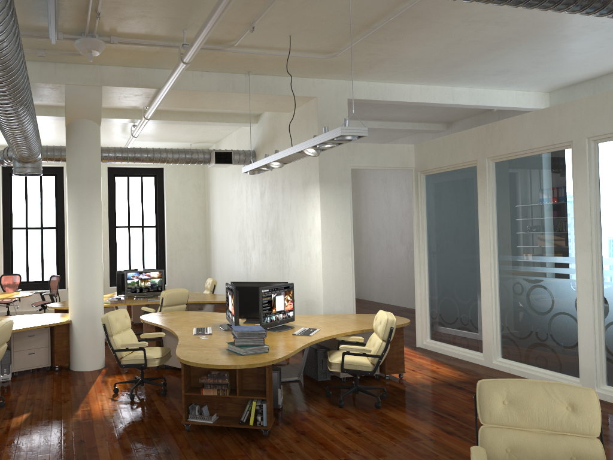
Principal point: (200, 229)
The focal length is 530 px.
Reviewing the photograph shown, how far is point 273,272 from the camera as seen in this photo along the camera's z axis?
1042cm

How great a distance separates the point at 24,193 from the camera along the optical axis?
20.3 metres

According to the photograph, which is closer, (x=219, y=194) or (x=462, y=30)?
(x=462, y=30)

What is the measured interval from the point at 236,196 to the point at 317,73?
463 cm

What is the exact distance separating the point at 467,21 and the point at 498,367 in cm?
459

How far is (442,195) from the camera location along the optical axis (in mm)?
8436

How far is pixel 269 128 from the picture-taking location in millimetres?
10505

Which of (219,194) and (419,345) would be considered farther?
(219,194)

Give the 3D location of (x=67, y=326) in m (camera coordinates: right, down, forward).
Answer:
(-1.99, 1.44, 7.92)

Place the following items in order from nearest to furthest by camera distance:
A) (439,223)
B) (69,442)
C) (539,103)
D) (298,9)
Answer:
(69,442) < (298,9) < (439,223) < (539,103)

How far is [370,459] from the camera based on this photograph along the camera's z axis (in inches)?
177

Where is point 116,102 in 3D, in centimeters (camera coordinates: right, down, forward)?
(-136, -206, 857)

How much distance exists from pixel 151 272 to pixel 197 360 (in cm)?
581

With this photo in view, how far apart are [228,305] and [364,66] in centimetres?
417

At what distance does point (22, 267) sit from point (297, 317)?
1503 cm

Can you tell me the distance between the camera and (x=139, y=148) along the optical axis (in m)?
10.7

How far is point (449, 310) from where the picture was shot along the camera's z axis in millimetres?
8340

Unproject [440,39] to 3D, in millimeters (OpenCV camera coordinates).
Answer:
(3139, -2496, 6949)

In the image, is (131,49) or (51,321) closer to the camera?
(131,49)

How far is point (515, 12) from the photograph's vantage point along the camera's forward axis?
6172 millimetres

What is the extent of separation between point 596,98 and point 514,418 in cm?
463

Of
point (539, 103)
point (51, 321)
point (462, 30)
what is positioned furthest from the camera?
point (539, 103)

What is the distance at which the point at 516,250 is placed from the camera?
7093 millimetres
